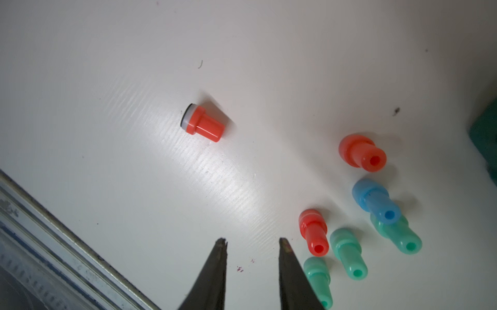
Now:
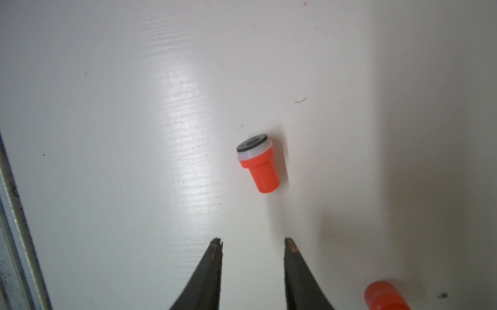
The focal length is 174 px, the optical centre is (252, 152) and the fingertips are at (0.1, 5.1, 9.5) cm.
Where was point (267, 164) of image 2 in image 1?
[202, 119]
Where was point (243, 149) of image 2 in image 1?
[181, 121]
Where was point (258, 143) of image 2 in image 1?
[186, 110]
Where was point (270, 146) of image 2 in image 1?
[196, 108]
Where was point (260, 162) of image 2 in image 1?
[196, 121]
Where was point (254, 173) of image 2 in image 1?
[200, 131]
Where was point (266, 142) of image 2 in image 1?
[192, 107]
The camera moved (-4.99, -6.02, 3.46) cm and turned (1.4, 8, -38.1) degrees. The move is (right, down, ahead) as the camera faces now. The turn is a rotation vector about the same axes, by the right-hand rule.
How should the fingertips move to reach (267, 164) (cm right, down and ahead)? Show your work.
Same point in image 1: (202, 119)
Lens distortion: small
With the camera's turn undone = (202, 119) rotated by (-1.4, -8, 38.1) degrees = (208, 89)
Parallax in y = 89 - 164 = -75 px
Pixels from centre = 89 - 152 = -63 px
Depth = (focal length * move down - pixels from centre * move ahead) / parallax = (174 * (-6.02) - (-63) * 3.46) / (-75) = (-1047.48 - (-217.98)) / (-75) = -829.5 / (-75) = 11.1 cm
Right of the camera = (x - centre x) * depth / focal length = (267 - 252) * 11.1 / 174 = 1.0 cm
Down from the camera = (y - centre y) * depth / focal length = (164 - 152) * 11.1 / 174 = 0.8 cm
Offset = (right, down, depth) - fingertips = (1.0, 0.8, 11.1) - (0.1, 5.1, 9.5) = (0.9, -4.3, 1.6) cm
Would the fingertips close on that exact spot? no
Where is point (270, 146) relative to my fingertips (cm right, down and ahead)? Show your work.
Same point in image 1: (196, 108)
Lens distortion: small
With the camera's turn undone = (196, 108) rotated by (-1.4, -8, 38.1) degrees = (210, 77)
Parallax in y = 77 - 146 = -69 px
Pixels from centre = 77 - 152 = -75 px
Depth = (focal length * move down - pixels from centre * move ahead) / parallax = (174 * (-6.02) - (-75) * 3.46) / (-69) = (-1047.48 - (-259.5)) / (-69) = -787.98 / (-69) = 11.4 cm
Right of the camera = (x - centre x) * depth / focal length = (270 - 252) * 11.4 / 174 = 1.2 cm
Down from the camera = (y - centre y) * depth / focal length = (146 - 152) * 11.4 / 174 = -0.4 cm
Offset = (right, down, depth) - fingertips = (1.2, -0.4, 11.4) - (0.1, 5.1, 9.5) = (1.1, -5.5, 1.9) cm
Would the fingertips close on that exact spot? no
